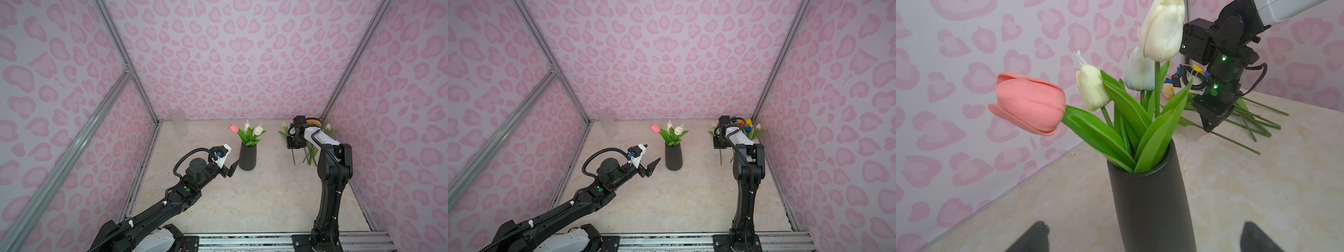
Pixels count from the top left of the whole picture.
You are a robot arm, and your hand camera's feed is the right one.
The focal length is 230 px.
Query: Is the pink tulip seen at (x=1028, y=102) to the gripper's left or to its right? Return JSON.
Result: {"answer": "left"}
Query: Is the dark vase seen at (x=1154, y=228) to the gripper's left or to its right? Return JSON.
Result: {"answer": "right"}
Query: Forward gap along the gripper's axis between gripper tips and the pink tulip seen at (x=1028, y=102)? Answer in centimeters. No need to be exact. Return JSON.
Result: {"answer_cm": 6}
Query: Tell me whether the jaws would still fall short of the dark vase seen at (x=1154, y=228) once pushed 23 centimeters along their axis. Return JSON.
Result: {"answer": false}
